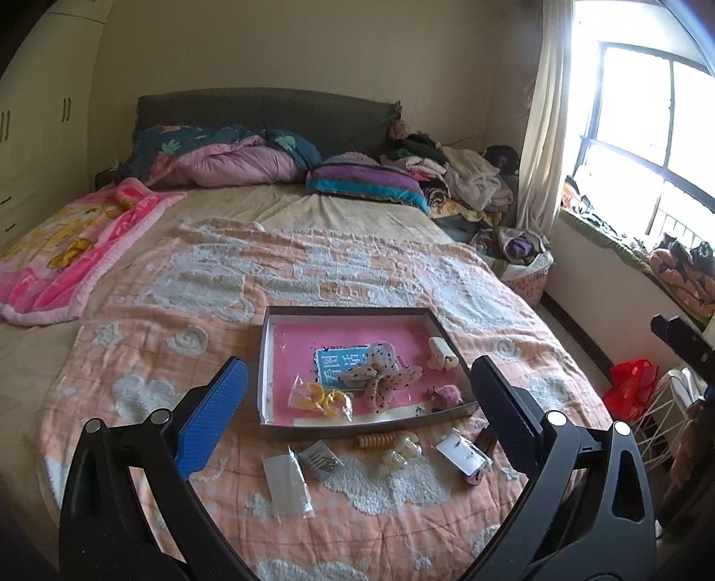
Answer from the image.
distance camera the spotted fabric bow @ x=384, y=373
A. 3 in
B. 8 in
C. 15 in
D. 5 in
C
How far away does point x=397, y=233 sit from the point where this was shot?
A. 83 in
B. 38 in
B
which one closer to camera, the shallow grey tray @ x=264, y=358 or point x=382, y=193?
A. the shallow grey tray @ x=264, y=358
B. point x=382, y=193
A
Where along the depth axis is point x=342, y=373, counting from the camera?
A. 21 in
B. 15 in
B
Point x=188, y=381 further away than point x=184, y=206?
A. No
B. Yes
A
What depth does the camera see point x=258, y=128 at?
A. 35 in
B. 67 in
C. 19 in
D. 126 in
B
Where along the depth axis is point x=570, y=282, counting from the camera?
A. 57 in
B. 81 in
A
